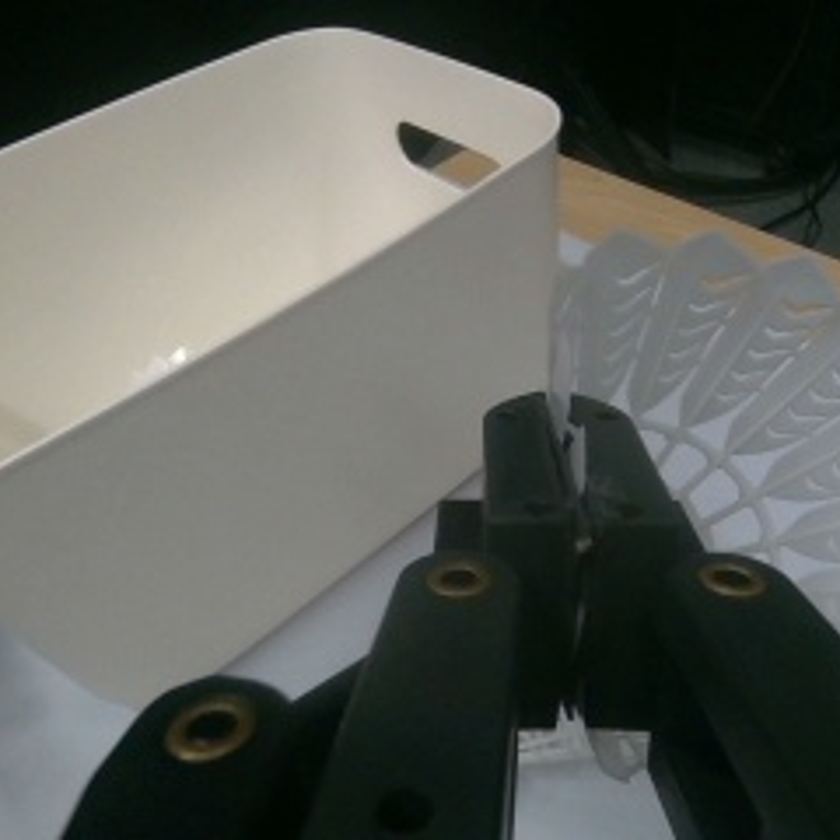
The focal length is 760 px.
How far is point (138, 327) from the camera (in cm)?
38.3
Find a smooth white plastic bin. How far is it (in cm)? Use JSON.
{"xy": [173, 334], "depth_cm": 39.8}
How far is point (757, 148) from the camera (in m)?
1.590
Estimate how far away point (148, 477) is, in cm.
21.6
